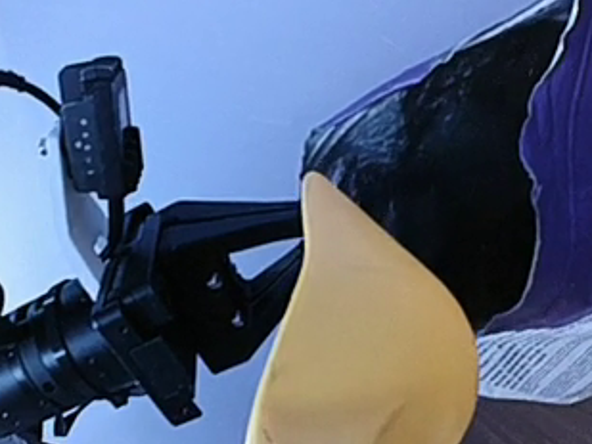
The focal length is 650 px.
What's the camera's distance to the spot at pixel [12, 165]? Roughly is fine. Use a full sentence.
Judging by eye, the spot at pixel [12, 165] is 71 centimeters from the camera.
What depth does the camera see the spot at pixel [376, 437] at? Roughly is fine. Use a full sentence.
From where the picture was taken, the spot at pixel [376, 437] is about 11 centimeters away.
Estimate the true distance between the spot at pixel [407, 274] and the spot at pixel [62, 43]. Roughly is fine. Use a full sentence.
A straight line from the spot at pixel [407, 274] to the spot at pixel [62, 43] would be 70 centimeters long.
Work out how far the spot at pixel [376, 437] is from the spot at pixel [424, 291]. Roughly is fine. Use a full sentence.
The vector from the spot at pixel [376, 437] to the spot at pixel [424, 291] has a length of 3 centimeters.
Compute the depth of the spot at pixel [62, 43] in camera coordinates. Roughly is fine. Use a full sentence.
The distance from the camera to the spot at pixel [62, 43] is 72 centimeters.
